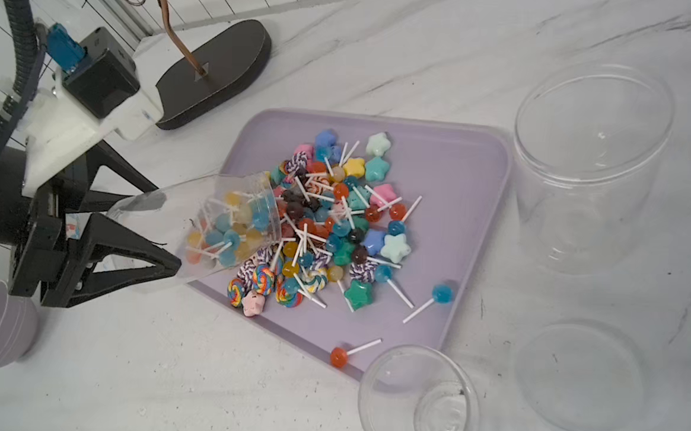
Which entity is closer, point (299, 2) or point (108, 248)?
point (108, 248)

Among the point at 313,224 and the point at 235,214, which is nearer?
the point at 235,214

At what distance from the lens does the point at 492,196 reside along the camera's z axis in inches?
13.45

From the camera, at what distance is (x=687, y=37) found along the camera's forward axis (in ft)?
1.14

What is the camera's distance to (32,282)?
0.703 ft

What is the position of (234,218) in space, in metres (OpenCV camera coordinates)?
(-0.088, 0.003, 0.302)

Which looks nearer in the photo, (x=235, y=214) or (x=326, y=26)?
(x=235, y=214)

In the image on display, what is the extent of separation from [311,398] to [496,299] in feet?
0.53

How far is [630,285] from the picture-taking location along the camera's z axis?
28.0 centimetres

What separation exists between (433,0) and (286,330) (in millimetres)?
374

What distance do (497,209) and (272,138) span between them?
26.4 centimetres

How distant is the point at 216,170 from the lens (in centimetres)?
50.0

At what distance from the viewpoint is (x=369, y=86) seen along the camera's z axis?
1.504ft

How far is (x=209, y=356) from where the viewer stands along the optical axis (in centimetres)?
37.5

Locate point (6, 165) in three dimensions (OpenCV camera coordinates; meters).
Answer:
(-0.197, -0.028, 0.210)

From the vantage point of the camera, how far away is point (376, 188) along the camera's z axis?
38.1cm

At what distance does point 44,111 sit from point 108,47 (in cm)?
5.2

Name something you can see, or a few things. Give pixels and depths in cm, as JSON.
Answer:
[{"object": "curled copper-coloured metal stand", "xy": [231, 55], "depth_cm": 56.5}]
